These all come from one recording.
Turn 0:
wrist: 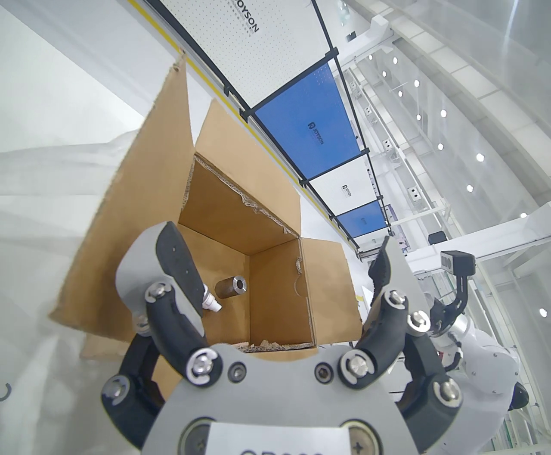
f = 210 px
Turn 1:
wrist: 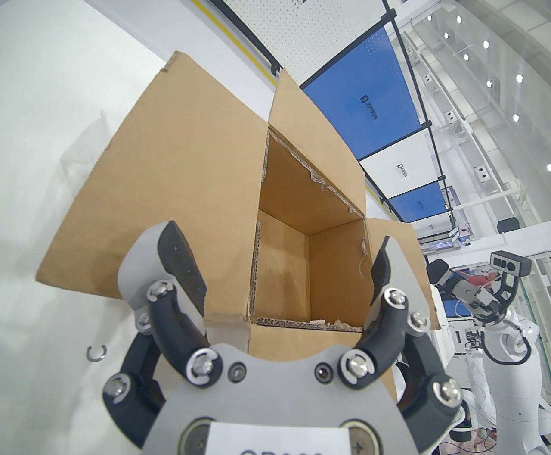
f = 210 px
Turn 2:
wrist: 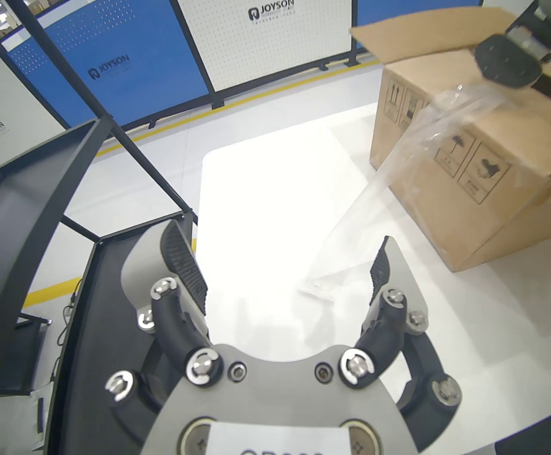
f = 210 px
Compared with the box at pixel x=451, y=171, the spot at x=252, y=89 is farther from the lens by 1.98 m.
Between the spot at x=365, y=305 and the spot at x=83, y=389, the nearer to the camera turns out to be the spot at x=365, y=305.
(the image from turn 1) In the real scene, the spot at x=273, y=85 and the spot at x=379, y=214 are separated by 2.77 m, point to point.
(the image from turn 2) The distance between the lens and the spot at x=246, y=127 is 1.80 m.
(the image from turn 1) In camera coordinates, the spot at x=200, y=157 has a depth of 0.17 m.
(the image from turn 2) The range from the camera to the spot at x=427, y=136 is 0.22 m.
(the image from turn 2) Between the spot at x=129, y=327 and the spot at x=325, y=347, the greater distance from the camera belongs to the spot at x=129, y=327.
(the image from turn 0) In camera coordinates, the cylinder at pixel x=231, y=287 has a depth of 0.39 m.
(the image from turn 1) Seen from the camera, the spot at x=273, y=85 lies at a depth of 2.05 m.
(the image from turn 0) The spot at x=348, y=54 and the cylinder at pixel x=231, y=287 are 6.69 m apart.
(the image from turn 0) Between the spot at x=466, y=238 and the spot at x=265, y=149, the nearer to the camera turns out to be the spot at x=265, y=149.
